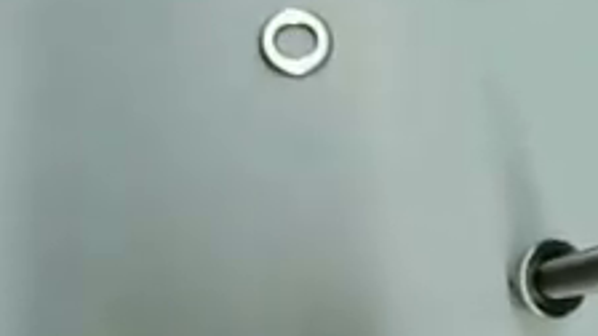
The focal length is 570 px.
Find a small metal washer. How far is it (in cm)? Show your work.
Position in the image: (292, 20)
Endpoints: (260, 42), (329, 42)
Span in pixels = 329 − 260 = 69 px
True span ≈ 1.9 cm
Depth = focal length × true span / span in pixels = 570 × 1.9 / 69 = 15.7 cm
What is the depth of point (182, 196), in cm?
13.8
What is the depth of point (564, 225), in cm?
13.4
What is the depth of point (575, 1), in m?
0.151
